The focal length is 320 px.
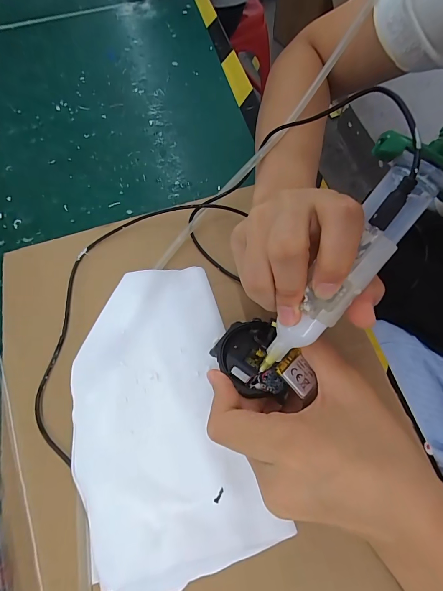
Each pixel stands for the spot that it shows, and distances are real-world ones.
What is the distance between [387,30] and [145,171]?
230mm

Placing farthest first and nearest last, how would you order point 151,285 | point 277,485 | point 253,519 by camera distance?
point 151,285 > point 253,519 > point 277,485

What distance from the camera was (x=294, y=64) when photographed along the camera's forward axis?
290 mm

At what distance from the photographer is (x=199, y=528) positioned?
20.5cm

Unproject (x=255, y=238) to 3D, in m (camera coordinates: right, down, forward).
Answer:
(0.019, -0.033, 0.179)

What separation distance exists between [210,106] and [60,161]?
0.545 ft

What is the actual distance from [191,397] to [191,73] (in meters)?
0.347

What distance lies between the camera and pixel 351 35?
23.6cm

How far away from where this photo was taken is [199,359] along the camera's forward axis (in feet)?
0.781

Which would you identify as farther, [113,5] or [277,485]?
[113,5]

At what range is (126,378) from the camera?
232 mm

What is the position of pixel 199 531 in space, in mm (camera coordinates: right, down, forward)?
(-13, 133, 204)

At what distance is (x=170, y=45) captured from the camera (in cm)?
36.5

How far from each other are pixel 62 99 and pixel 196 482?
1.295ft

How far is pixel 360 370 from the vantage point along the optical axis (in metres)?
0.239

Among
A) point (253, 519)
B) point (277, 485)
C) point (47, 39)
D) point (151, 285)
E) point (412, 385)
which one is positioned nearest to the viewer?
point (277, 485)

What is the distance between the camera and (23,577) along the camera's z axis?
0.205m

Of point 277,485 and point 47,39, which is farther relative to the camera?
point 47,39

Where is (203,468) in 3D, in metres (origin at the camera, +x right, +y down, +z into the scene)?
(-0.011, 0.106, 0.218)

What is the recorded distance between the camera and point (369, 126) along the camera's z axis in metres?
1.059

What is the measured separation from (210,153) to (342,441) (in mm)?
265

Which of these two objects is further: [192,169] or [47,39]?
[47,39]

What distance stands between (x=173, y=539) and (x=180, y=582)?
20 mm
